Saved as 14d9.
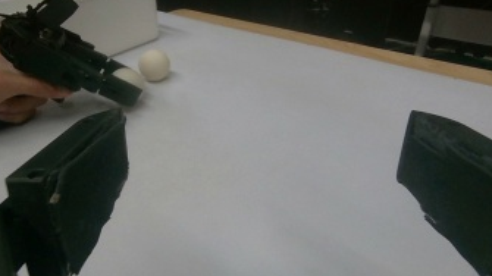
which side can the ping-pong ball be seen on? left
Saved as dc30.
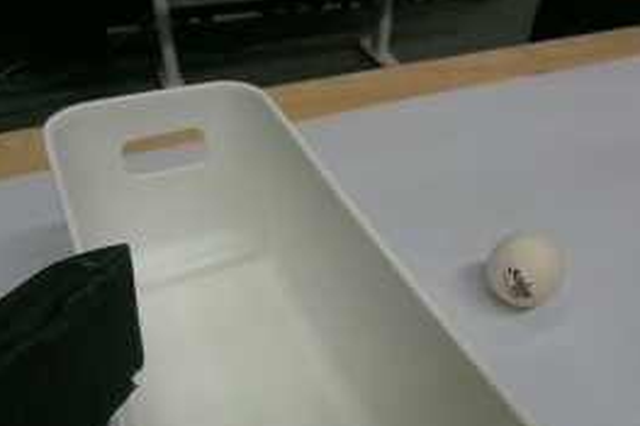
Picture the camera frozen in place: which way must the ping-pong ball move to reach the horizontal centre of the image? left
